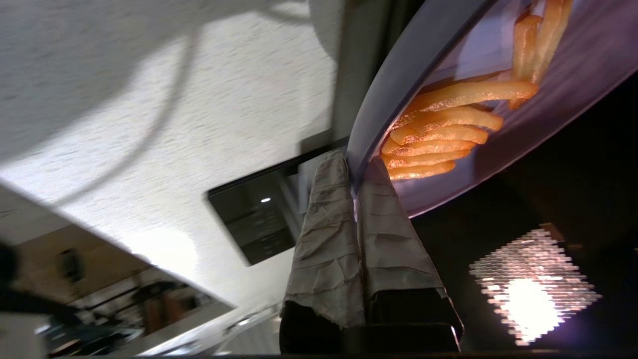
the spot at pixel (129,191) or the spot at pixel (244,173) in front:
spot at pixel (129,191)
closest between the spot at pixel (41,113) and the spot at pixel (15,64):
spot at pixel (15,64)
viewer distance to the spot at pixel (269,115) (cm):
27
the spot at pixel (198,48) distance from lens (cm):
19
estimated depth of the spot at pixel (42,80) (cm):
17
